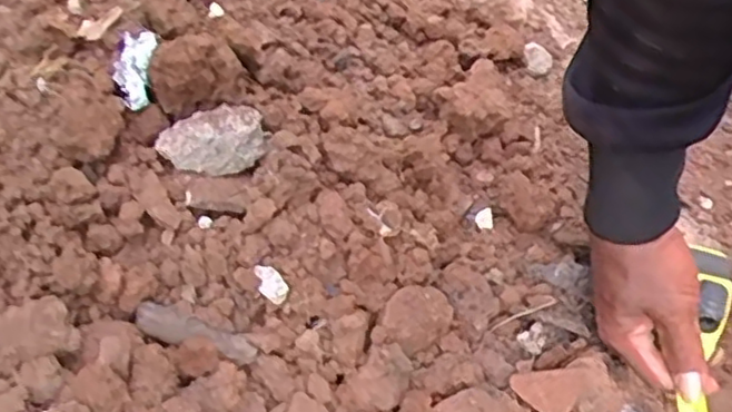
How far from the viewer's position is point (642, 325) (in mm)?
484

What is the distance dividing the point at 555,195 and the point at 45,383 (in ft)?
1.319

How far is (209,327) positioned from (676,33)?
289 millimetres

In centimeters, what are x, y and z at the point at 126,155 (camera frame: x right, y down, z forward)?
(-14.5, -3.1, 44.5)

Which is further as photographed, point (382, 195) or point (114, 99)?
point (382, 195)

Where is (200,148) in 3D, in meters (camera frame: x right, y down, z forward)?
(-0.099, -0.034, 0.440)

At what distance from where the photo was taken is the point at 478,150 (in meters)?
0.630

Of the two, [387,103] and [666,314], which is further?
[387,103]

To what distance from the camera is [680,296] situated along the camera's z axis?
47.1cm

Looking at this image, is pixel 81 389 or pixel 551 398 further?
pixel 551 398

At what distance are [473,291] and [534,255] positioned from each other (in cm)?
8.6

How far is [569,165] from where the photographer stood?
2.105 ft

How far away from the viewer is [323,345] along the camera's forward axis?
1.429 feet

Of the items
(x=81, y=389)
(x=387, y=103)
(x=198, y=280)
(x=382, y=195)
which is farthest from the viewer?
(x=387, y=103)

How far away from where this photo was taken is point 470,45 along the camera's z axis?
2.356 ft

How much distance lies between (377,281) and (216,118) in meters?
0.140

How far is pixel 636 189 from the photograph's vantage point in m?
0.441

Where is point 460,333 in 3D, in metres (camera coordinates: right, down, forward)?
(0.062, 0.084, 0.485)

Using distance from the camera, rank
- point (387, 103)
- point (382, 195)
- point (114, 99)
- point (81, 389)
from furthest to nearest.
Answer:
1. point (387, 103)
2. point (382, 195)
3. point (114, 99)
4. point (81, 389)

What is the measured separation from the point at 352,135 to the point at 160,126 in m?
0.126

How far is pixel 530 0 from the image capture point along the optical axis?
2.821ft

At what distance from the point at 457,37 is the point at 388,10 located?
81 mm

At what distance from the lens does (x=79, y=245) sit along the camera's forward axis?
38.0cm
